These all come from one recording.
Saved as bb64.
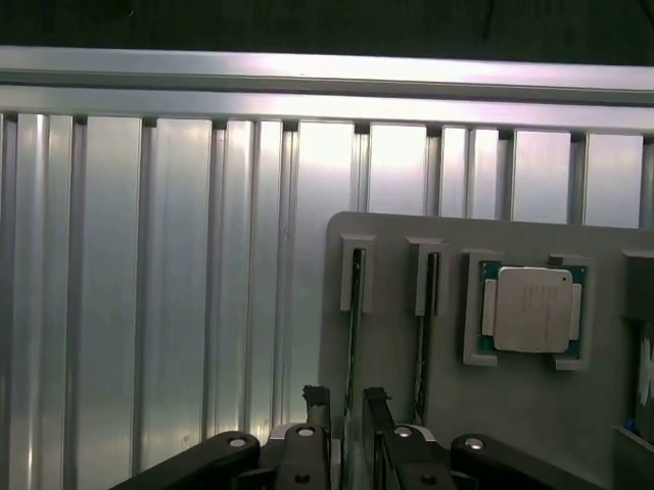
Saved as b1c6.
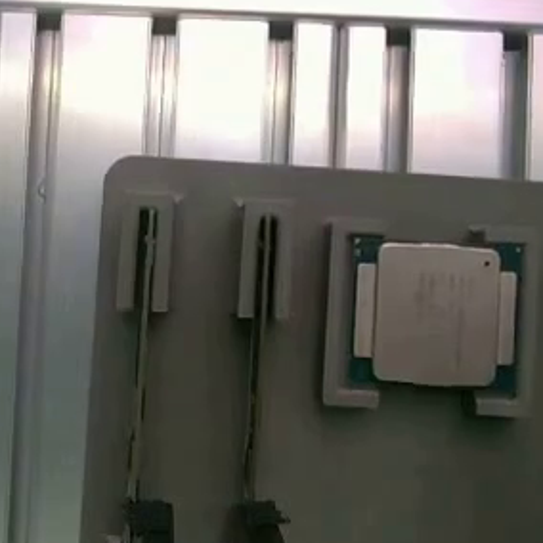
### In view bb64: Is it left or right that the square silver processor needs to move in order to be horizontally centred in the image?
left

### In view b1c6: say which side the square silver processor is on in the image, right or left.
right

